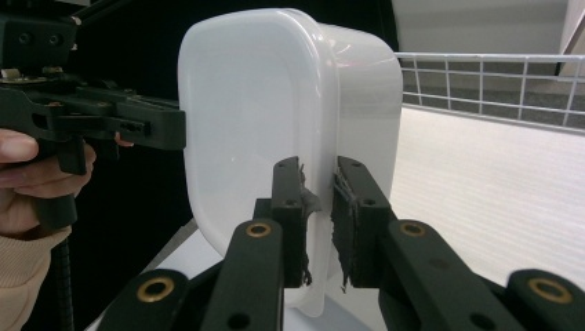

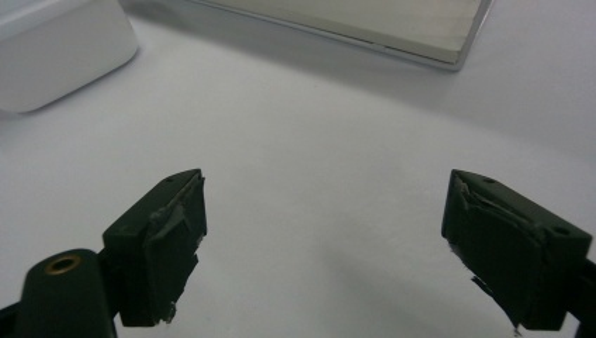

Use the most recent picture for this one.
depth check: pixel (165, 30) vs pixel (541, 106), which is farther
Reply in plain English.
The more distant is pixel (165, 30).
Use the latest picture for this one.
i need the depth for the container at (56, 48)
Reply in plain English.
Around 21.6 cm.
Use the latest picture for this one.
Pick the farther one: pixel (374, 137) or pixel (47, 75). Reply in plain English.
Pixel (47, 75) is the more distant one.
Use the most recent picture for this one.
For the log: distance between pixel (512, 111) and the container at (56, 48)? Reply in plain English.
That's roughly 31.0 cm.
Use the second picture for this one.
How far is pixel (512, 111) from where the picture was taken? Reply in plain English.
That's 19.0 cm.
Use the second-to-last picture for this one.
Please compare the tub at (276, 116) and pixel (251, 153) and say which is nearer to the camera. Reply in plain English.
The tub at (276, 116) is closest.
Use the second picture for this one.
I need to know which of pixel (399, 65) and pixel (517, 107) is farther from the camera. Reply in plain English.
My answer is pixel (399, 65).
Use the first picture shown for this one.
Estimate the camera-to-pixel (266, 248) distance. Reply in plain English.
Looks like 6.3 cm.
